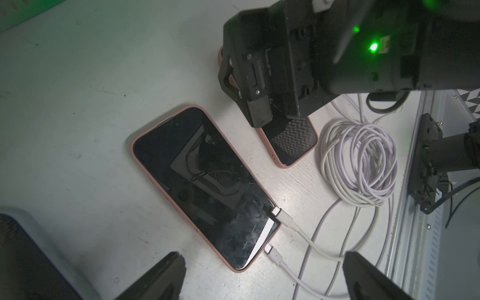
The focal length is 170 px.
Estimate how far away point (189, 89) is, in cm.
17.7
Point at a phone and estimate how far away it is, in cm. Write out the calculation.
Pixel: (202, 182)
Opposite edges: (159, 122), (261, 249)
Apparent span = √((261 − 159)² + (249 − 122)²) = 163 px
Real span ≈ 15.4 cm
Distance = focal length × real span / apparent span = 170 × 15.4 / 163 = 16.1 cm
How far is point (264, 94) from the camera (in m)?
0.125
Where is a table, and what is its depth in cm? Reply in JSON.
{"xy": [77, 104], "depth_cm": 13.8}
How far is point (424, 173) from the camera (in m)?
0.314
